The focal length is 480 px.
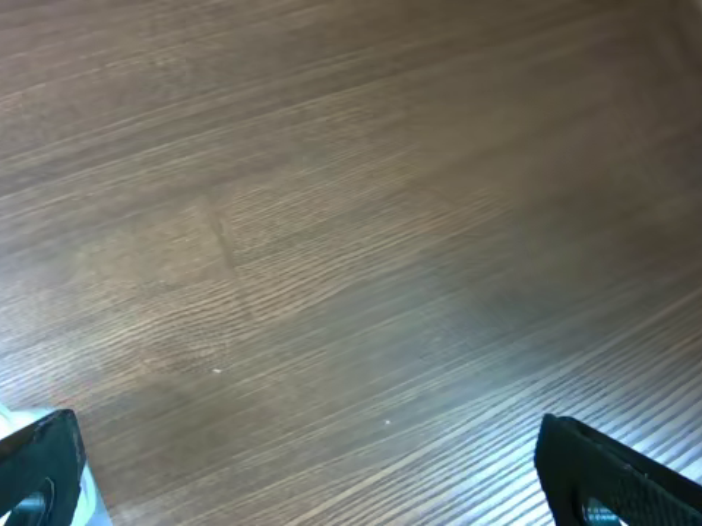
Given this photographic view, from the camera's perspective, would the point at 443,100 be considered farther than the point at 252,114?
Yes

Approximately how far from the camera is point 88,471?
0.28 meters

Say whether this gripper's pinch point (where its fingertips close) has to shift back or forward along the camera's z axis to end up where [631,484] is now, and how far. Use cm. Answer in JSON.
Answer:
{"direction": "back", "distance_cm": 2.3}

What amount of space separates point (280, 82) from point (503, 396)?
0.28 m

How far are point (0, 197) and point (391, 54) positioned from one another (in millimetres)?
303

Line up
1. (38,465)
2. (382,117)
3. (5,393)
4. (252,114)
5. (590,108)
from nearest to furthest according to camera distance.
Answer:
(38,465)
(5,393)
(252,114)
(382,117)
(590,108)

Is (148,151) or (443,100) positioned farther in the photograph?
(443,100)

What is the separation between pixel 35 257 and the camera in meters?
0.29

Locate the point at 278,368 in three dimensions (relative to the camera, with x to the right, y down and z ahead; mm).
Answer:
(-49, 71, 317)

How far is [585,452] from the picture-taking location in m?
0.08

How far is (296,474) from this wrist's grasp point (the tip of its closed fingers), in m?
0.24

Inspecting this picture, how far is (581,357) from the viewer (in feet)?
1.21

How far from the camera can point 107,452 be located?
28.5cm

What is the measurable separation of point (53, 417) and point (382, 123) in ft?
1.07

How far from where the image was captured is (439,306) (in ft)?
1.15

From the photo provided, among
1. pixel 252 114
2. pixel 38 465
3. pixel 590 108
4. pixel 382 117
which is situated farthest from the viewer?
pixel 590 108

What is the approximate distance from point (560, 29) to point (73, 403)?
1.582 feet

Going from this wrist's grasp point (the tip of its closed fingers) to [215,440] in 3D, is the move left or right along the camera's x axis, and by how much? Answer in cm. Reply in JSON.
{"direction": "left", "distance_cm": 8.1}

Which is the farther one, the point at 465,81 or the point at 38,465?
the point at 465,81

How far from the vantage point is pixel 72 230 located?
30.3cm

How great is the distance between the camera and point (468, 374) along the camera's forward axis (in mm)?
346

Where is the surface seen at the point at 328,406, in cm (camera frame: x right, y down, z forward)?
(-1.6, 9.7, 32.0)

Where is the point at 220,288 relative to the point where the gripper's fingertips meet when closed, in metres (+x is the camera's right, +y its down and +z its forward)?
(-0.083, -0.017, 0.223)

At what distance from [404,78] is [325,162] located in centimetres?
10.0

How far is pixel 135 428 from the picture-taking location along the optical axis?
29.1 cm

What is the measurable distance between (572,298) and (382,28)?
26.2 centimetres

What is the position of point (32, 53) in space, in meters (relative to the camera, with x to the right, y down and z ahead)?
(-0.225, -0.149, 0.319)
